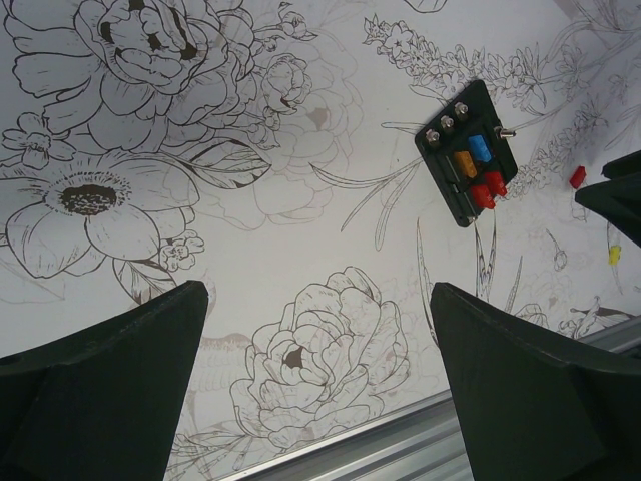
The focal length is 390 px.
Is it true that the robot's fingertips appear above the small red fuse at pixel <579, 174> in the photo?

no

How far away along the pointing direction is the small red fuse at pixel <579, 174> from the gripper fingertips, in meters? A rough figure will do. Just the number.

0.19

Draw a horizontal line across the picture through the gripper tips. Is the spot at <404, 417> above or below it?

below

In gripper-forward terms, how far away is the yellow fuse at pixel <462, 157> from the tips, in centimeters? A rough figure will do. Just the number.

12

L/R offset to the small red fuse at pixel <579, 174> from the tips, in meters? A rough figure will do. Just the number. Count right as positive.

+0.24

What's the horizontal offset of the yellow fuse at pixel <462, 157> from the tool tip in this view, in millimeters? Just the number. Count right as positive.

+97

